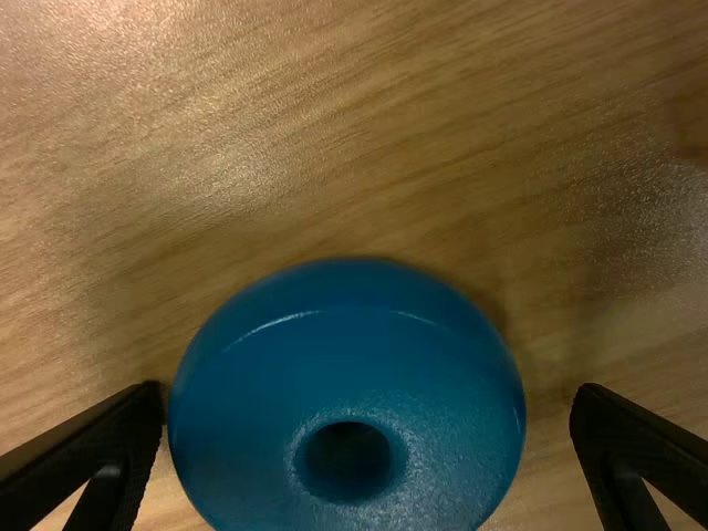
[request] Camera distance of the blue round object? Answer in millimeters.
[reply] ~72mm
